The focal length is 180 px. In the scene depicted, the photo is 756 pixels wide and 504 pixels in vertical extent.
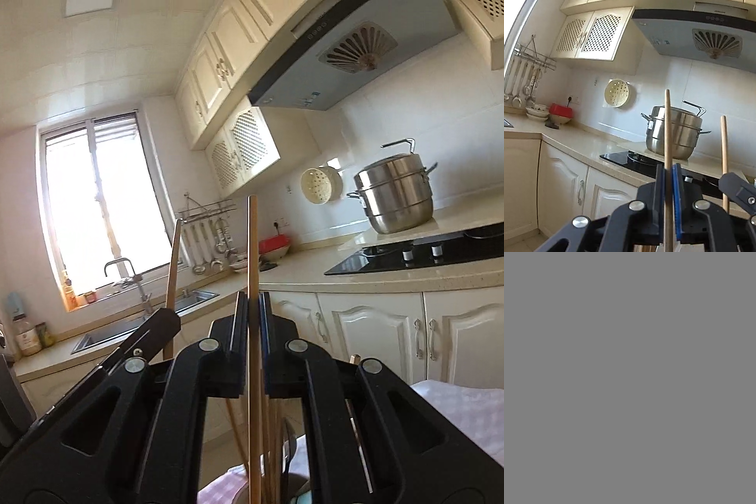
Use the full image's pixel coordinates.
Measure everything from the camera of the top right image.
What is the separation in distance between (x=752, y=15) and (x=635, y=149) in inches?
39.56

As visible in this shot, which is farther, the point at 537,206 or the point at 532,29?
the point at 532,29

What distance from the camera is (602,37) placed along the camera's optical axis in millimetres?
1205

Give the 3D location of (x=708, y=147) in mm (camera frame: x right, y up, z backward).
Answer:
(513, -147, -1111)

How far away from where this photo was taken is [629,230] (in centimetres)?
6.6

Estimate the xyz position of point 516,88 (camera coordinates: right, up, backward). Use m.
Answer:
(-0.977, 0.299, -1.283)

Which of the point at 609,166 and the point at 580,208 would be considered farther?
the point at 580,208

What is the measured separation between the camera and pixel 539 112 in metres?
1.34

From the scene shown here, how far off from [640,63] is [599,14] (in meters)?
0.55

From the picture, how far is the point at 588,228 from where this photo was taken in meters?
0.07

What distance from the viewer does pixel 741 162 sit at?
997 mm

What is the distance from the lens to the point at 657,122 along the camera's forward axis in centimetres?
90.0

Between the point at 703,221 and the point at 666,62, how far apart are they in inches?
53.34

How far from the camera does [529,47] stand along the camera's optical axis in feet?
4.15

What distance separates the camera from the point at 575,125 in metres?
1.65

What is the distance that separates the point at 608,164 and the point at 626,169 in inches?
3.39

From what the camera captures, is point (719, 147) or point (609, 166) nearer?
point (609, 166)
